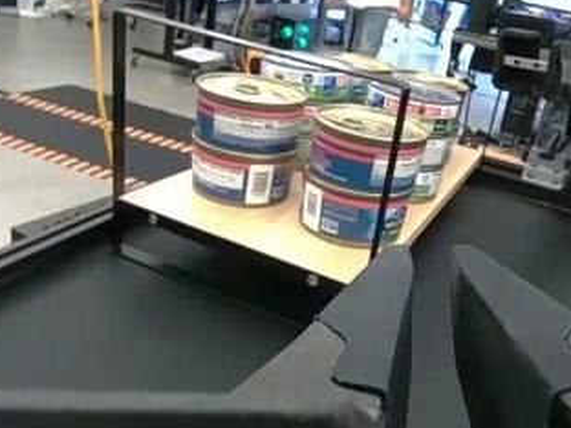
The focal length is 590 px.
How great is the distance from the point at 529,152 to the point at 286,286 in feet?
1.648

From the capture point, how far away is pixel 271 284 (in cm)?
42.2

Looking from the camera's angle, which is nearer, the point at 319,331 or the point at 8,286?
the point at 319,331

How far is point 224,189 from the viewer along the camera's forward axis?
451 millimetres

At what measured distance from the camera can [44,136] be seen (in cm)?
296.1

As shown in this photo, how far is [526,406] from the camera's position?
66mm

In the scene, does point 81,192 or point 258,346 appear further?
point 81,192

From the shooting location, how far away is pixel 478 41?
1.040 m

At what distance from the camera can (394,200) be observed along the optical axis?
42.1 centimetres

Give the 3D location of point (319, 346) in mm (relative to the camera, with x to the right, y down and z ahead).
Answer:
(4, 15, 69)

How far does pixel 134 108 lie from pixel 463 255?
3587 millimetres

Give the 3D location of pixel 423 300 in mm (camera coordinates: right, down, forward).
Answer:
(107, 67, 454)

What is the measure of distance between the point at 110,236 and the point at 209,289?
0.099 meters

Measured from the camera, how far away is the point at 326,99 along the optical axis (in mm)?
537

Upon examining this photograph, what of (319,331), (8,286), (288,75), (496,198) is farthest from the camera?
(496,198)

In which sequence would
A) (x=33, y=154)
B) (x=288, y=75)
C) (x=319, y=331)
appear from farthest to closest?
(x=33, y=154)
(x=288, y=75)
(x=319, y=331)

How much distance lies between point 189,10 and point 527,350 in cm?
490.9

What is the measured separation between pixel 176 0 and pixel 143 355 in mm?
4517

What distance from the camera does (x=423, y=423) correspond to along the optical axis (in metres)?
0.333

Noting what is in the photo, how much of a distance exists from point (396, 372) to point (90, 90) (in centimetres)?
396.3

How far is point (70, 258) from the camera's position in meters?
0.454

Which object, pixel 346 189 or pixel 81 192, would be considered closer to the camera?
pixel 346 189

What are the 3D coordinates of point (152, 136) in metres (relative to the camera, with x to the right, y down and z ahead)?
(-0.662, -0.401, 3.134)
